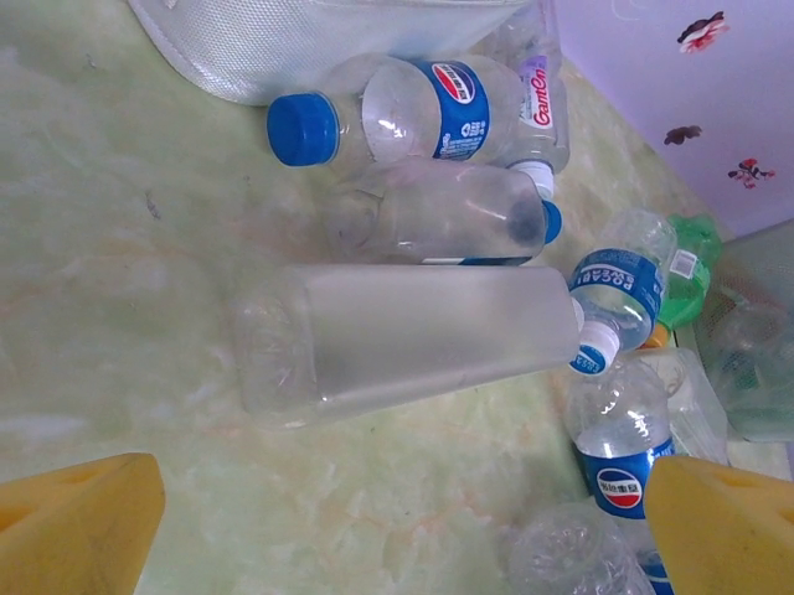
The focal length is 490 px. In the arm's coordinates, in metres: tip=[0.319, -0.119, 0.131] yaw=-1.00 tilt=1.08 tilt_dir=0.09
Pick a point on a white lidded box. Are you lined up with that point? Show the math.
White lidded box: pixel (312, 37)
Where the gripper would land if lowered straight down: (198, 466)
Offset right in the picture ~ 0.003 m
Offset up in the picture ~ 0.177 m
Picture right, in the arm's axes = (cos(yaw), sin(yaw)) = (cos(-1.00), sin(-1.00)) = (0.540, -0.841)
Picture up, in the arm's axes = (-sin(yaw), cos(yaw)) = (0.841, 0.540)
Move = offset right * picture right + offset up * picture up = 0.003 * (0.540, -0.841) + 0.177 * (0.841, 0.540) = (0.150, 0.093) m
New position = tip + move = (0.319, -0.119) + (0.150, 0.093) = (0.469, -0.026) m
Distance to move = sqrt(0.150**2 + 0.093**2) = 0.176 m
Lined up (within 0.02 m)? 0.176 >= 0.02, so no
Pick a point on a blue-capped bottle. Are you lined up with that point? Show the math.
Blue-capped bottle: pixel (385, 112)
Where the gripper would land if lowered straight down: (198, 466)
Offset right in the picture ~ 0.041 m
Offset up in the picture ~ 0.154 m
Picture right, in the arm's axes = (cos(yaw), sin(yaw)) = (cos(-1.00), sin(-1.00)) = (0.540, -0.841)
Picture up, in the arm's axes = (-sin(yaw), cos(yaw)) = (0.841, 0.540)
Move = offset right * picture right + offset up * picture up = 0.041 * (0.540, -0.841) + 0.154 * (0.841, 0.540) = (0.152, 0.049) m
New position = tip + move = (0.319, -0.119) + (0.152, 0.049) = (0.471, -0.070) m
Distance to move = sqrt(0.152**2 + 0.049**2) = 0.160 m
Lined up (within 0.02 m)? 0.160 >= 0.02, so no
